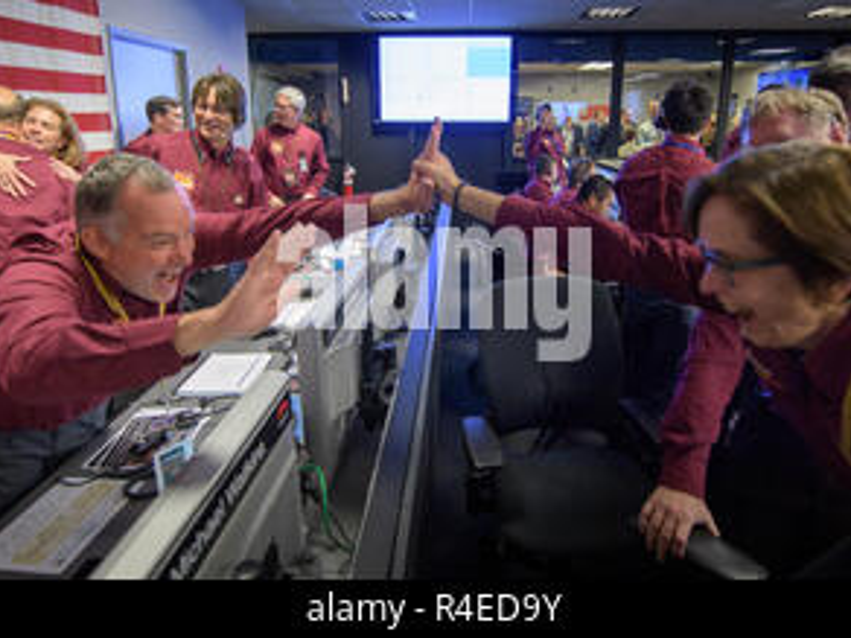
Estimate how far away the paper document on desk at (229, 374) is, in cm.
151.7
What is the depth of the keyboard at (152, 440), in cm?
118.6
